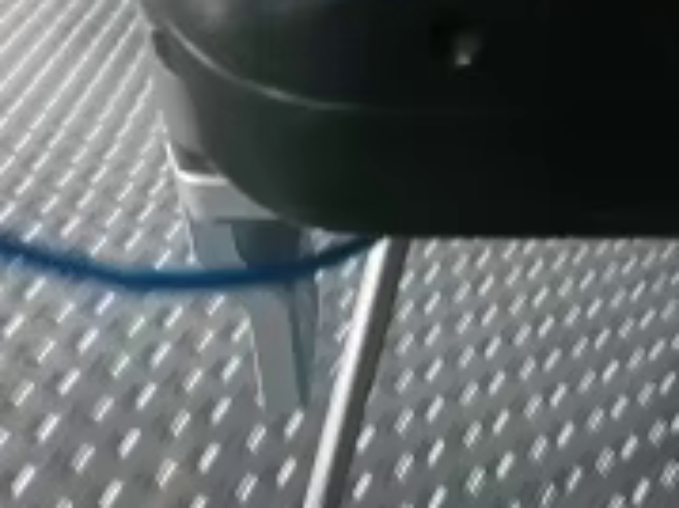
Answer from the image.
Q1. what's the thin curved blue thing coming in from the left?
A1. A blue cable or cord

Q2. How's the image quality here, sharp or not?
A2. It's soft and blurry, with low detail overall.

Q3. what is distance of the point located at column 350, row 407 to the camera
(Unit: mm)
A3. About 244 mm.

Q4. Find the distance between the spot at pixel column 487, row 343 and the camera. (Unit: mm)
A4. About 370 mm.

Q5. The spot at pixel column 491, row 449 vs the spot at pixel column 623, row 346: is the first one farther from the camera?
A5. No.

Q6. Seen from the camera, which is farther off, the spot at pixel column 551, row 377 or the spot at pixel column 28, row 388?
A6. The spot at pixel column 551, row 377.

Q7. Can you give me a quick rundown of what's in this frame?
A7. A large dark rounded body fills the top right, with a pale grey finger-like part sticking out below it. A blue cable runs across from the left edge, and a thin silver bar or edge slants down to the bottom. Behind it all is a grey metallic surface covered in rows of small bright raised marks.

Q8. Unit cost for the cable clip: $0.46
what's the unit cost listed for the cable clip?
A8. The cable clip is listed at $0.46 per unit.

